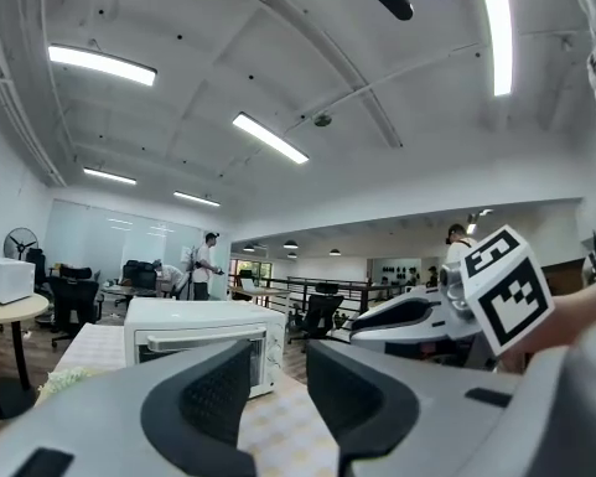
1. Along the optical axis, what's the offset from the spot at <373, 245> to the spot at <223, 255>? (in cm)
83
2. Along the optical axis, what's the offset from the spot at <343, 353> to the spot at <128, 219>? (in cm)
372
3. Along the optical axis, what's the offset from the spot at <394, 216> to the spot at <288, 192>? (in cm)
177
4. how far is it the spot at <128, 219> to the spot at <373, 245>
(in cm)
660
5. Please tell me the depth of the spot at <120, 255> as seen from the camera. (in cm)
355
6. Estimate how far the spot at <394, 216> lies from the spot at <120, 255> in the physical scene. (in cm)
613
